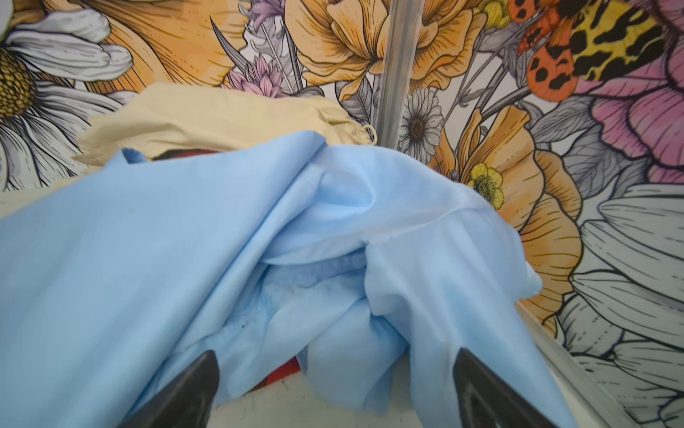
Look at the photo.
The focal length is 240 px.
Tell me the distance from the viewpoint to the spot at pixel column 76, row 266.
116 mm
Could you tell me how far apart the spot at pixel column 56, row 332 and the spot at pixel column 79, row 309 really are?
11 mm
I'm checking: the spot at pixel column 51, row 255 further than 200 mm from the camera? True or false?
False
Is the spot at pixel column 246, row 296 farther from the camera than the spot at pixel column 471, row 24, or is it the other way around?
The spot at pixel column 471, row 24
